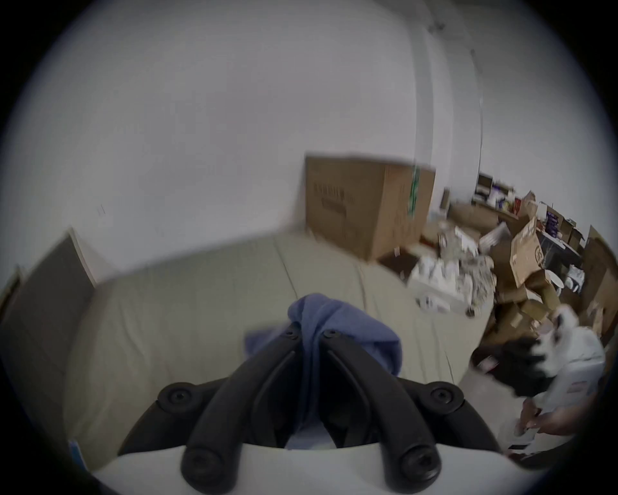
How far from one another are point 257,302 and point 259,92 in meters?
1.074

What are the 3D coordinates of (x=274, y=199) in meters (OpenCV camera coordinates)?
(-0.219, -0.305, 1.108)

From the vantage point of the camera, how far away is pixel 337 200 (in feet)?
3.086

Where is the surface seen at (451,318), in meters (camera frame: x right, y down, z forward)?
(0.537, 0.265, 0.520)

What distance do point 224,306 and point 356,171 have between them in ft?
2.557

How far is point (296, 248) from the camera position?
3.219ft

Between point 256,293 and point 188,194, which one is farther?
point 188,194

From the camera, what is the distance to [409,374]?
36.7cm

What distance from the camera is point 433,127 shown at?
1448mm

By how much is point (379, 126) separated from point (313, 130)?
2.275 ft

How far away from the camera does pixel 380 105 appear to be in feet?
3.872

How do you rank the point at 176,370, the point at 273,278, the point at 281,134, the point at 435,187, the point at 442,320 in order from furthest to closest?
the point at 435,187 > the point at 281,134 > the point at 273,278 > the point at 442,320 > the point at 176,370

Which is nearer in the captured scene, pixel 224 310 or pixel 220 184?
pixel 224 310

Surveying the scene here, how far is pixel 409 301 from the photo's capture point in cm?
62.3

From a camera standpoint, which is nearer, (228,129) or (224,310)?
(224,310)

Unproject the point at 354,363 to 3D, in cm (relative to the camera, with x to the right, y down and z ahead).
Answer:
(1.9, 4.9, 6.7)

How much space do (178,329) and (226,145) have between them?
88.8 cm

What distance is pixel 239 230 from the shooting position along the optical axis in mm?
1067

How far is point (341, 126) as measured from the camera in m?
1.108

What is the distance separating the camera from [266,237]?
3.600ft

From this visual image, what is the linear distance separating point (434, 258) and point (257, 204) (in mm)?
1103

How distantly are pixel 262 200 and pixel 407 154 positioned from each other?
5.274 feet

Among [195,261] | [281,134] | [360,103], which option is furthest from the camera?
[360,103]
